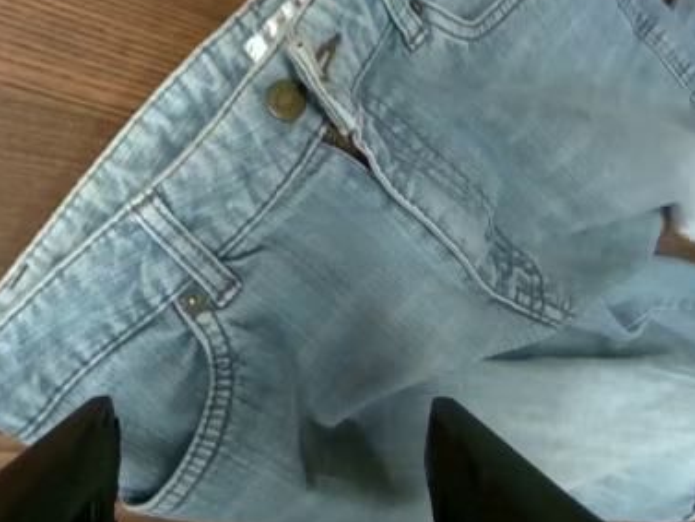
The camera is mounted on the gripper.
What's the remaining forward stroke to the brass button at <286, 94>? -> about 17.1 centimetres
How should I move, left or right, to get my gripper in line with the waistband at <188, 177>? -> left
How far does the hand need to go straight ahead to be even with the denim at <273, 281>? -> about 14.4 centimetres
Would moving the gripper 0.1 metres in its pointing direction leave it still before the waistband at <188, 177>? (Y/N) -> Y
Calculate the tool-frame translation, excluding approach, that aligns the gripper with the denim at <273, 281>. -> 0.2 centimetres left; 6.4 centimetres down
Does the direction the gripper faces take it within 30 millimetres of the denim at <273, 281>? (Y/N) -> N
